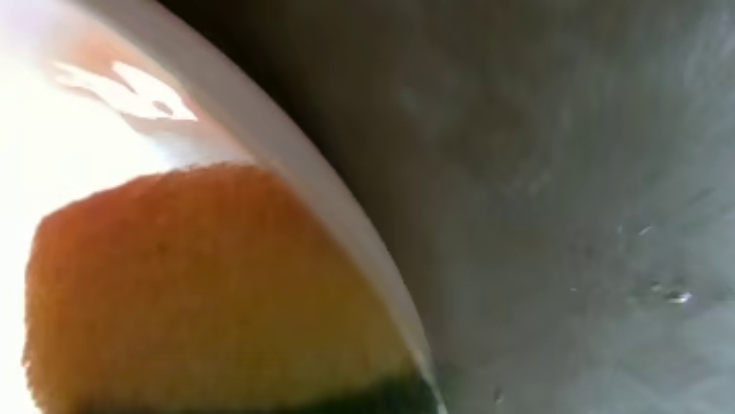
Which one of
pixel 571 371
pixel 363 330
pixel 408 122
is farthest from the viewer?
pixel 571 371

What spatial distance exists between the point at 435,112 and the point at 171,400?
0.181 ft

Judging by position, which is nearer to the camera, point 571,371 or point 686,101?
point 686,101

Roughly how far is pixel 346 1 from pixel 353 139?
22 millimetres

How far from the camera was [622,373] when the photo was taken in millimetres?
125

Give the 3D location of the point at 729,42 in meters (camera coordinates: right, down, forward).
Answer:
(0.044, -0.020, 0.088)

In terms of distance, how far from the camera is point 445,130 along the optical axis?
0.337 ft

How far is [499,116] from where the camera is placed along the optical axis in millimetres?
100

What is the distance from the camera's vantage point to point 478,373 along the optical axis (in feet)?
0.436

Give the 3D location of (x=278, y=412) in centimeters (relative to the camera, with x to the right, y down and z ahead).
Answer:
(-1.0, 2.3, 7.5)

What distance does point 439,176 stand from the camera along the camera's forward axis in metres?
0.108

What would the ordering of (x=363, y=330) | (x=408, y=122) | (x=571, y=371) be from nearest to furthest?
(x=363, y=330) < (x=408, y=122) < (x=571, y=371)

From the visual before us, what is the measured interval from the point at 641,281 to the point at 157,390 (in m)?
0.077

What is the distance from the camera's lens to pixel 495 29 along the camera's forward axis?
9.2 cm

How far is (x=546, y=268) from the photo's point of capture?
0.376 feet

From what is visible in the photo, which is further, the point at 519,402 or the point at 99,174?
the point at 519,402

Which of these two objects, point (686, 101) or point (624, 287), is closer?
point (686, 101)

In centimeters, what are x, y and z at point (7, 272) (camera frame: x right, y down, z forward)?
(-7.7, 1.4, 13.5)

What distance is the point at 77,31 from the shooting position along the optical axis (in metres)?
0.089

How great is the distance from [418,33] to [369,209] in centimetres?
3.2

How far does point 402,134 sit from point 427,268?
2.7cm

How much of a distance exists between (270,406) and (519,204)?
5.3cm

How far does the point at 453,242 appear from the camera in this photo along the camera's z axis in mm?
115
